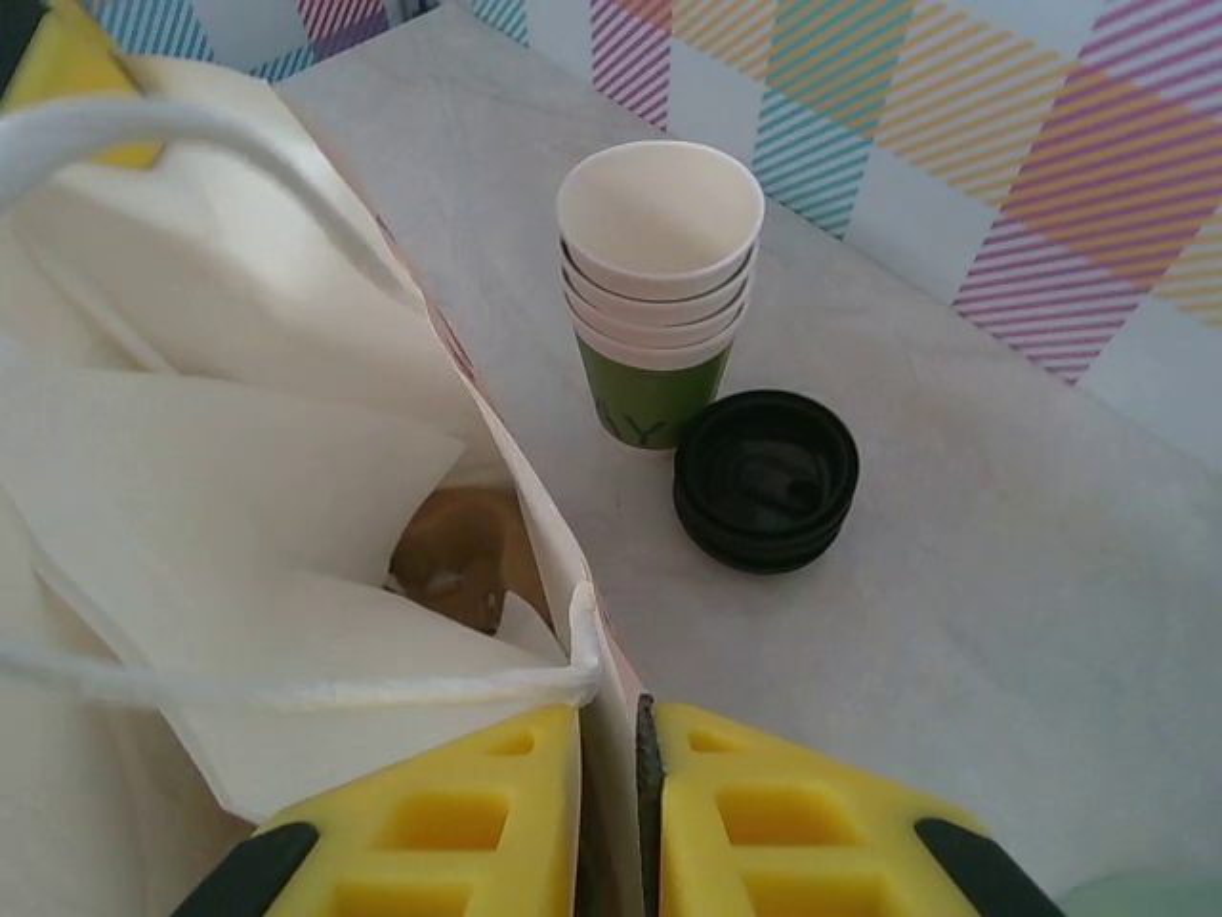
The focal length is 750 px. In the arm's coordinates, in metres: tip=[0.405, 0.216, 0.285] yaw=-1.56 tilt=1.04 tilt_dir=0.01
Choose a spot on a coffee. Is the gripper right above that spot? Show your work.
Coffee: at (455, 554)
Where the gripper would land: (611, 895)
Gap right in the image ≈ -0.073 m
Gap up in the image ≈ 0.140 m
Image right, in the arm's axes = (cos(yaw), sin(yaw)) = (cos(-1.56), sin(-1.56)) = (0.011, -1.000)
Image up, in the arm's axes = (-sin(yaw), cos(yaw)) = (1.000, 0.011)
Move = gap right × image right + gap up × image up = -0.073 × (0.011, -1.000) + 0.140 × (1.000, 0.011) = (0.139, 0.075) m
New position = tip + move = (0.405, 0.216) + (0.139, 0.075) = (0.544, 0.291) m
Length of the move = √(0.139² + 0.075²) = 0.158 m
Lined up (within 0.02 m)? 0.158 ≥ 0.02, so no
